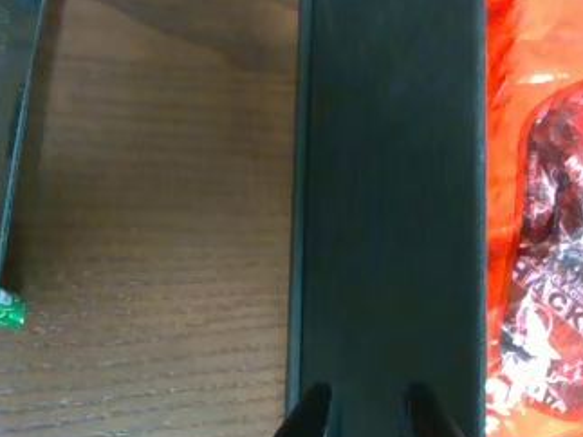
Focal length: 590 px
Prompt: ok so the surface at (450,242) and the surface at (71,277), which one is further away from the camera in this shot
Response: The surface at (71,277).

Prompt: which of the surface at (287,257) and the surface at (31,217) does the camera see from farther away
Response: The surface at (287,257).

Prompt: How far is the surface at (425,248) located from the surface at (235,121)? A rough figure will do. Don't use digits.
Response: Eight centimetres.

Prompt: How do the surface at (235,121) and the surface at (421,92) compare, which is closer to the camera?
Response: The surface at (421,92).

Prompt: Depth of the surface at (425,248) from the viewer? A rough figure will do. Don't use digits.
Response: Eleven centimetres.

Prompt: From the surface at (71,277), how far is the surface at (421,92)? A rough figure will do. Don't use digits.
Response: Ten centimetres.

